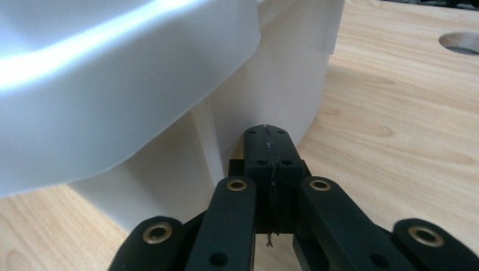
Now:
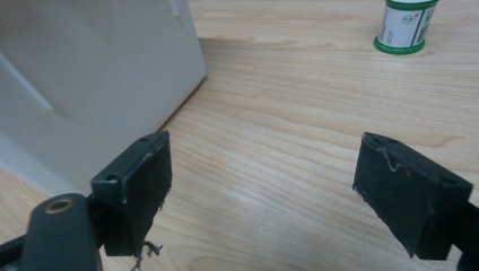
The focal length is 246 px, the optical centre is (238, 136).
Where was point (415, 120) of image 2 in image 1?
out of view
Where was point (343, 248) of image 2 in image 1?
out of view
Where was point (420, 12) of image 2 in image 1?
out of view
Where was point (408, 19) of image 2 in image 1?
out of view
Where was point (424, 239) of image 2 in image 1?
on the gripper
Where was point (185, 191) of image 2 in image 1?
out of view
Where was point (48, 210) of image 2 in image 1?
on the gripper
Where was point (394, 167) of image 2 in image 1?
on the gripper
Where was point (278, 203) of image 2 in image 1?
out of view
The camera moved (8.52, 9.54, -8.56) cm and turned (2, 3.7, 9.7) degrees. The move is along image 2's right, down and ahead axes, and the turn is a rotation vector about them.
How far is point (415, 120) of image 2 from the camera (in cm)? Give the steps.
In image 1: out of view, so can't triangulate
Depth by eye ~ 15.9 cm
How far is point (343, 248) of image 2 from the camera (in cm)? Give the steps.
In image 1: out of view, so can't triangulate
Depth by eye ~ 11.6 cm
